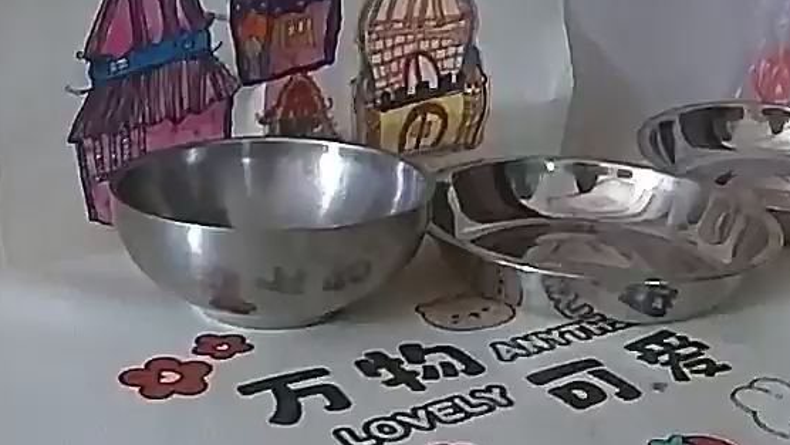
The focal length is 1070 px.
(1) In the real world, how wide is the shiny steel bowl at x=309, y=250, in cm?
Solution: 11.2 centimeters
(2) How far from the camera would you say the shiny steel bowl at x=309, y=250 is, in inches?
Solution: 14.8 inches
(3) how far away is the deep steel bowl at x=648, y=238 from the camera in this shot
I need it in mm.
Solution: 459 millimeters
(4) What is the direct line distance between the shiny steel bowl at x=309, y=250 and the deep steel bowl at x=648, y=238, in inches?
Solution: 7.0 inches
